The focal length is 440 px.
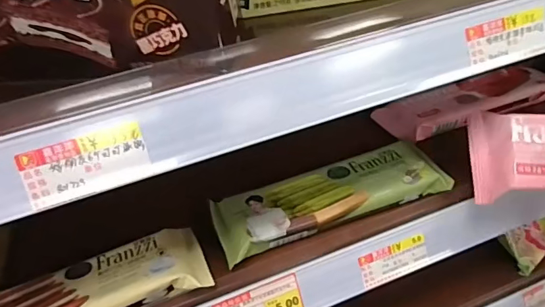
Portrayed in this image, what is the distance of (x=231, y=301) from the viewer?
34.1 cm

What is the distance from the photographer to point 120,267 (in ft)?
1.122

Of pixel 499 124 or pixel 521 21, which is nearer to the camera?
pixel 521 21

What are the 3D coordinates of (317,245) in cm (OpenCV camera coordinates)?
(3.7, 7.6, 36.7)

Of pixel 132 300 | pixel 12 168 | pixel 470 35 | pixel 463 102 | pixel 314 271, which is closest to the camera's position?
pixel 12 168

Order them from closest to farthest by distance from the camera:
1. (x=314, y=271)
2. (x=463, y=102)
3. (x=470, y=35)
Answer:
(x=470, y=35) → (x=314, y=271) → (x=463, y=102)

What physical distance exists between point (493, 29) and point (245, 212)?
22.9 cm

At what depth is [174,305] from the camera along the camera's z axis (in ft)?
1.088

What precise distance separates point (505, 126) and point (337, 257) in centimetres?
17.0

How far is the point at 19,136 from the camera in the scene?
0.751ft

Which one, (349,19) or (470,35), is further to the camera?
(349,19)

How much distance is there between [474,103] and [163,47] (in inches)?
14.14

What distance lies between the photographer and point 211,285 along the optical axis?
33.1cm

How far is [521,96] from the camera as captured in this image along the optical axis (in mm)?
482

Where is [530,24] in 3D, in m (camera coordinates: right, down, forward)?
(0.174, -0.087, 0.298)

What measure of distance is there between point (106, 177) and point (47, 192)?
1.19 inches

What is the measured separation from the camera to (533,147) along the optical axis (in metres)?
0.346

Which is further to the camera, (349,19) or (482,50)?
(349,19)

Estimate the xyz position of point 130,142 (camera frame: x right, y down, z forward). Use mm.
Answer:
(-77, -6, 240)

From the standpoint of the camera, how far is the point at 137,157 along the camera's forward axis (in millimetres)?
241

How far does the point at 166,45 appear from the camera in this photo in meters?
0.250

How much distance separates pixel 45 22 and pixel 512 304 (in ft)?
1.846

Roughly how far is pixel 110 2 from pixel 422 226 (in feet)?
0.967
